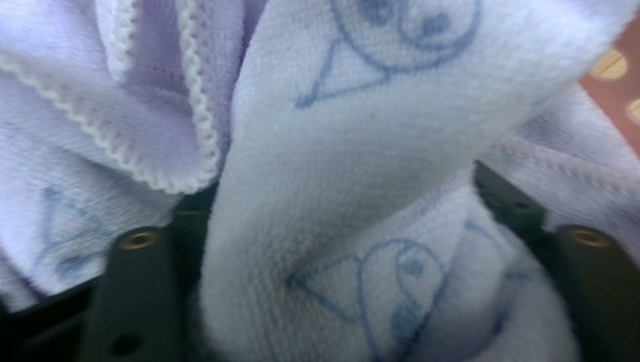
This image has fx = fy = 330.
Q: Camera distance of the spot at column 98, row 240? (in inches) Digits only.
A: 4
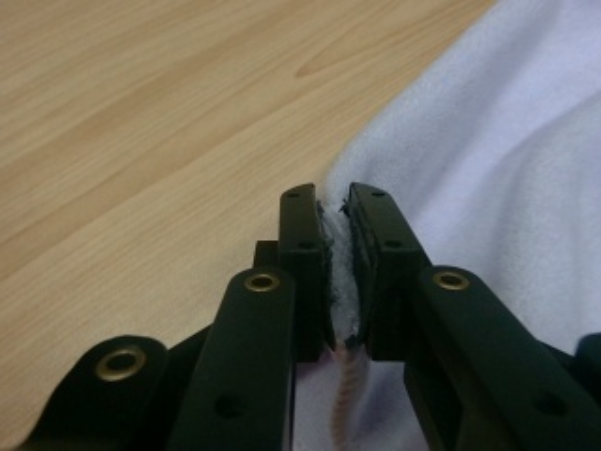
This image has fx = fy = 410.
Q: Camera distance of the spot at column 325, row 202? (in inches) Digits only.
A: 5
